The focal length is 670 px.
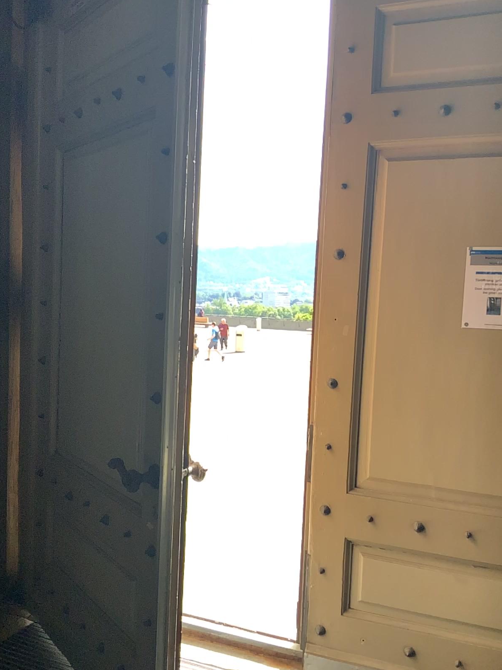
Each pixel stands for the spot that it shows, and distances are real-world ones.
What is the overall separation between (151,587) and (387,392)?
115 centimetres

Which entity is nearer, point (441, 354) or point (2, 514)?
point (441, 354)

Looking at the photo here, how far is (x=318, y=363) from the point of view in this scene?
8.93 feet

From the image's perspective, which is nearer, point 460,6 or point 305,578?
point 460,6

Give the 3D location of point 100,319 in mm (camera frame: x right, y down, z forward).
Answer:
(-589, -61, 2627)

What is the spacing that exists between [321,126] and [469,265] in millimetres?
796

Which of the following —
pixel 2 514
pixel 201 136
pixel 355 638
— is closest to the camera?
pixel 201 136

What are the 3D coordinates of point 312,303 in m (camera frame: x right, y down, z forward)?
(0.25, -0.13, 2.73)

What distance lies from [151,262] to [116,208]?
1.17 feet

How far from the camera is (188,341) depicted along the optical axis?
219 cm

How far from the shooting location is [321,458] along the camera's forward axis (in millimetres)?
2734

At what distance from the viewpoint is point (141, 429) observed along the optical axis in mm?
2311

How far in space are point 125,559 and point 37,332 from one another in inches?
48.3

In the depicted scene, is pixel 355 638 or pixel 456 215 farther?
pixel 355 638

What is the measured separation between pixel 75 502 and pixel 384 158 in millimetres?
1884

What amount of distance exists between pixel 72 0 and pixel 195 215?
1.35 m

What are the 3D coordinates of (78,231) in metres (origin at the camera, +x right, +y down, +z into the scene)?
(-0.72, -0.43, 2.80)

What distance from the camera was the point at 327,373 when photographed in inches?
107

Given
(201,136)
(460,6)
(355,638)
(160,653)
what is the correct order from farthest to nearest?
(355,638) > (460,6) > (160,653) > (201,136)

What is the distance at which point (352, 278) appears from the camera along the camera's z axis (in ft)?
8.81

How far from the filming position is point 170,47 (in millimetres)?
2188

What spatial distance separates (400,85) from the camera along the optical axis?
258cm

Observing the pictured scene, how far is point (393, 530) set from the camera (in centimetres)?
266
